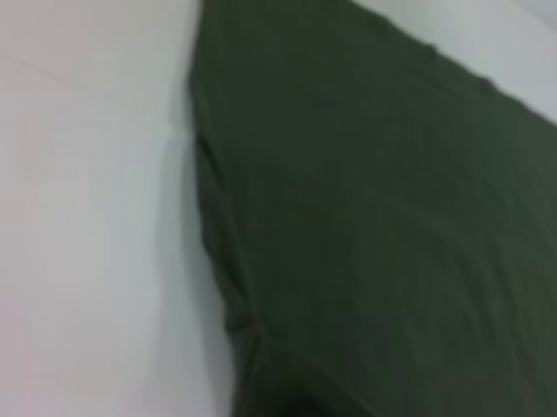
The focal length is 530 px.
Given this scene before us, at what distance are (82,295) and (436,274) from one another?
9.45 inches

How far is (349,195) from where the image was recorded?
370mm

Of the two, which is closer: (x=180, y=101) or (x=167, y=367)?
(x=167, y=367)

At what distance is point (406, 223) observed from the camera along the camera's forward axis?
388mm

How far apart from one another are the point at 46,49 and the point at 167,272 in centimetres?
14.8

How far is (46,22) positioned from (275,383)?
0.240 m

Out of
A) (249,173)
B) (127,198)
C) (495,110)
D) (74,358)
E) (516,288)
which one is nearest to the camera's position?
(74,358)

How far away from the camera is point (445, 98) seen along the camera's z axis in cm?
54.1

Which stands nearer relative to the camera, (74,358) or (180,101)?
(74,358)

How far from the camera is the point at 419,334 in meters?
0.328

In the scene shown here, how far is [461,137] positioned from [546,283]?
0.500 feet

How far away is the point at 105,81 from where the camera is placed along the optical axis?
1.016ft

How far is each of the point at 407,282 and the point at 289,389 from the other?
12.9 centimetres

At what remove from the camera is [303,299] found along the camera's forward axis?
0.962ft

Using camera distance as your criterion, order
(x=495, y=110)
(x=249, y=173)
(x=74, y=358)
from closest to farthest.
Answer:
(x=74, y=358) → (x=249, y=173) → (x=495, y=110)

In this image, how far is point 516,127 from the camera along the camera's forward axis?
1.940ft

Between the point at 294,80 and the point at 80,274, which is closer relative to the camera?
the point at 80,274

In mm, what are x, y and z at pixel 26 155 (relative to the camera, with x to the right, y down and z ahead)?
(-119, -25, 254)

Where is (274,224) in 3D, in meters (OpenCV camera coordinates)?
(-0.003, 0.010, 0.313)

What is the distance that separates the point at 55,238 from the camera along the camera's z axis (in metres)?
0.238

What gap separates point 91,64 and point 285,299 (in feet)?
0.575

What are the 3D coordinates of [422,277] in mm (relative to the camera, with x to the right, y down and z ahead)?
(97, 46, 362)

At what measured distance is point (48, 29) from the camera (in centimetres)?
30.9
